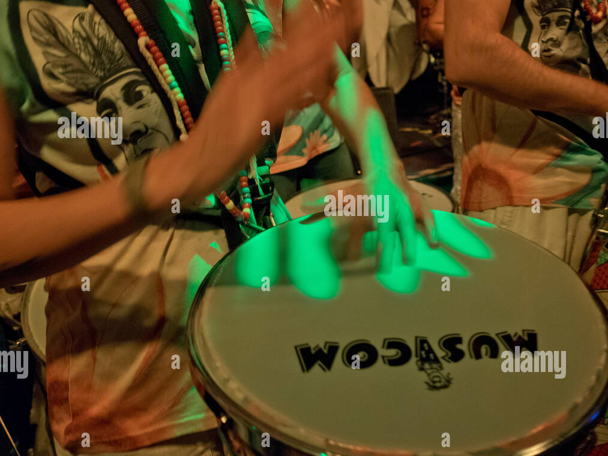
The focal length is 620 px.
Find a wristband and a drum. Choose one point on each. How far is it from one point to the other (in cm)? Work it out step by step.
Wristband: pixel (135, 186), depth ≈ 50.6 cm
Drum: pixel (400, 352), depth ≈ 55.2 cm
Difference in the image plane ≈ 26.3 cm
Depth difference = 55.2 - 50.6 = 4.6 cm
Total distance = sqrt(difference in the image plane^2 + depth difference^2) = sqrt(26.3^2 + 4.6^2) = 26.7 cm
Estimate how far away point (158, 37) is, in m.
0.571
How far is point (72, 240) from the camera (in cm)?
50.5
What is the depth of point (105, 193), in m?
0.509
